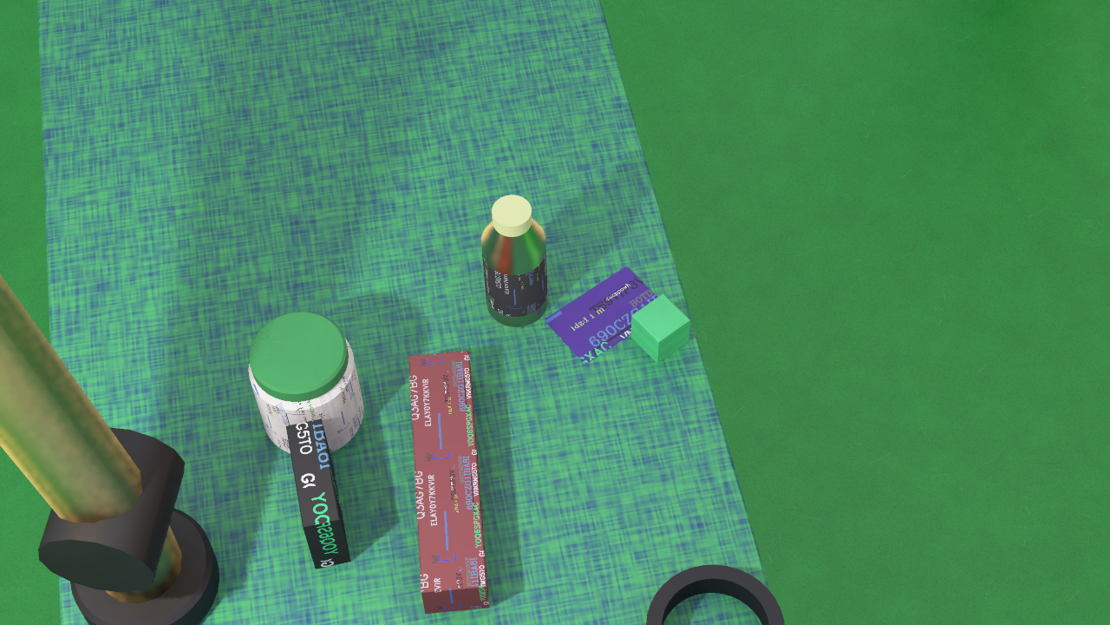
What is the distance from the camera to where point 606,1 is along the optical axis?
2.510 m

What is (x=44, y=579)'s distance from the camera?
6.599ft

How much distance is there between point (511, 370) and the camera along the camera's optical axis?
136.7cm

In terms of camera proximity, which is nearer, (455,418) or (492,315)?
(455,418)

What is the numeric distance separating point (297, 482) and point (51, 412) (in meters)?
0.244

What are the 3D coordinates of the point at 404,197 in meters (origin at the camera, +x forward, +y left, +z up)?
(1.465, 0.128, 0.097)

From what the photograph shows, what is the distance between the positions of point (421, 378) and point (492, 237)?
0.120 meters

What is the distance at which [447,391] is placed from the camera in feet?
4.306

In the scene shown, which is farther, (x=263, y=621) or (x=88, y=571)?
(x=263, y=621)

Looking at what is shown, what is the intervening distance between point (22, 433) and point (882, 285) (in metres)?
1.410

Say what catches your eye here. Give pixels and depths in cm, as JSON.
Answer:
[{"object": "box", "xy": [447, 483], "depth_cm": 126.8}]

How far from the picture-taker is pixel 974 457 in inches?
81.97

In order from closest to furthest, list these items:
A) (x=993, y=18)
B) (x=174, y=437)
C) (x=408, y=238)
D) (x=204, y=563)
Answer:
(x=204, y=563)
(x=174, y=437)
(x=408, y=238)
(x=993, y=18)

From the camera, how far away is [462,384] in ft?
4.317

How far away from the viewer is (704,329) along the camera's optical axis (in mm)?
2190

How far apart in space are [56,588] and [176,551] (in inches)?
33.57

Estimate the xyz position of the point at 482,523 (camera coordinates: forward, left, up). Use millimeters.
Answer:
(1274, 53, -156)

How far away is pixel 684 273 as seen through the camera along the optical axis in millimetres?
2239
